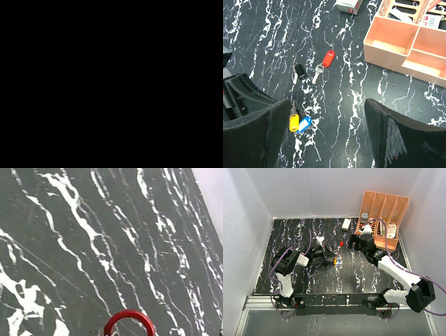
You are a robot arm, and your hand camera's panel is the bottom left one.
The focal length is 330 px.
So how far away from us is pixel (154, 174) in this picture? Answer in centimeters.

45.3 cm

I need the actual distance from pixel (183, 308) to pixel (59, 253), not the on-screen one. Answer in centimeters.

22.2 cm

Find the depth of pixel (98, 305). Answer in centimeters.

25.9 cm

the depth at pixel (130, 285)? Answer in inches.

12.3 in

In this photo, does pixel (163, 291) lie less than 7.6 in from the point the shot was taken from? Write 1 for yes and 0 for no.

0

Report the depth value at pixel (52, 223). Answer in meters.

0.242 m

